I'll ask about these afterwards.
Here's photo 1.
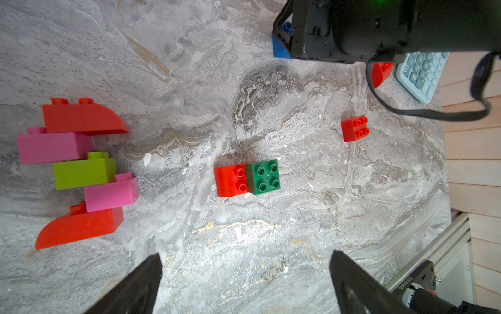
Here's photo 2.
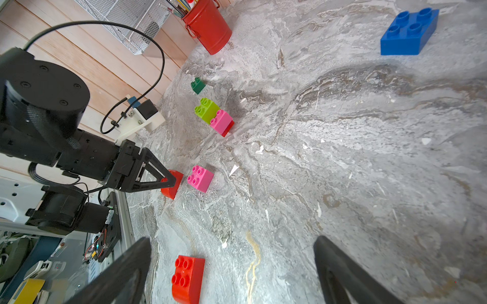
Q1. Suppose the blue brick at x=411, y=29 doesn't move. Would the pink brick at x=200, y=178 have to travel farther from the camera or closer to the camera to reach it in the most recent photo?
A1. Closer

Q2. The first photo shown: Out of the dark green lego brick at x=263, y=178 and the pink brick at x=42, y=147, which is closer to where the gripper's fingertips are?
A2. The dark green lego brick

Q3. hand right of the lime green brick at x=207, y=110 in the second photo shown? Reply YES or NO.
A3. YES

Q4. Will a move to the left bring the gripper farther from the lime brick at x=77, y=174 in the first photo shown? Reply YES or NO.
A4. NO

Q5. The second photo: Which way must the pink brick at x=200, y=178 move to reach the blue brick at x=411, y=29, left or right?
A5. Right

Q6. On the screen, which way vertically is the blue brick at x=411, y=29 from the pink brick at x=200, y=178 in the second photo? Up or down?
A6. Up

